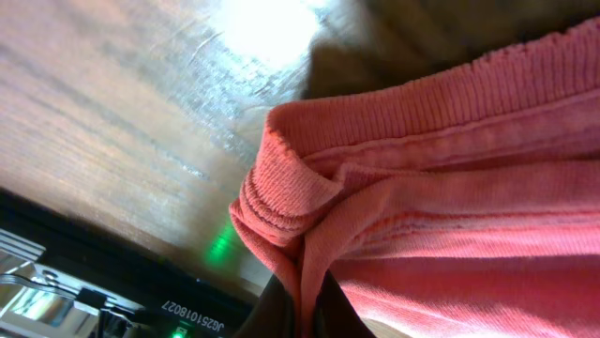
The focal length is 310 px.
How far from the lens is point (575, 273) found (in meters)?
0.095

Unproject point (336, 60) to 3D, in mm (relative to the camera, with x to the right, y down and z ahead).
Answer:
(8, -26, 74)

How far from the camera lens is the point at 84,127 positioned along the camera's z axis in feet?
0.386

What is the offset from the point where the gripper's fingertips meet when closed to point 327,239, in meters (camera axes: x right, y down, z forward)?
(0.008, -0.015, -0.013)

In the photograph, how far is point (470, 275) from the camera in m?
0.103

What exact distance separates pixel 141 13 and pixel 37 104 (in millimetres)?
72

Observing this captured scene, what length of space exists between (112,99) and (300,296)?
89mm

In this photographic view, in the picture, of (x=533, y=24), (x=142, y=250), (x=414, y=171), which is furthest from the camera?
(x=142, y=250)

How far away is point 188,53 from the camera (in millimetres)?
82

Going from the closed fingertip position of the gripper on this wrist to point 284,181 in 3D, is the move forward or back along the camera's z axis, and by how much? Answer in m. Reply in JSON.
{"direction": "back", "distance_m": 0.020}

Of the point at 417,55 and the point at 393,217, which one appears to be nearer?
the point at 417,55

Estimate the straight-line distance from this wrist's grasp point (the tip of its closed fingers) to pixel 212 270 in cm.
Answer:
12.5

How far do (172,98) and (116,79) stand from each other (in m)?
0.019

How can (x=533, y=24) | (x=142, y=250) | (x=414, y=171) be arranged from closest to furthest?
(x=533, y=24) < (x=414, y=171) < (x=142, y=250)

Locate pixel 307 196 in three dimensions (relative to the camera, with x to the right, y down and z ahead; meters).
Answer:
(0.001, 0.007, 0.076)

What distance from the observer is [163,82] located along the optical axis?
0.301 ft

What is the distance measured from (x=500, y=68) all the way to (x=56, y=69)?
12.7cm

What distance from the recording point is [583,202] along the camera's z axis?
75mm

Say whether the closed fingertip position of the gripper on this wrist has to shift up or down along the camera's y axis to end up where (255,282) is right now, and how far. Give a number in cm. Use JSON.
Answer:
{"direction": "down", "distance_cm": 3.9}

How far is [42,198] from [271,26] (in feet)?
0.626

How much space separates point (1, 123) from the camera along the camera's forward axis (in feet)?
0.428

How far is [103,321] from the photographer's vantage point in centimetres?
21.7

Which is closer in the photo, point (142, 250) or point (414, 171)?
point (414, 171)

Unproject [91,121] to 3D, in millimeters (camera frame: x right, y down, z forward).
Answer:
(-80, -18, 114)

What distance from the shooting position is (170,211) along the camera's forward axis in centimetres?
15.3

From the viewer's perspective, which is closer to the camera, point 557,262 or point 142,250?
point 557,262

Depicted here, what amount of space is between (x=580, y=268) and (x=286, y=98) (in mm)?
105
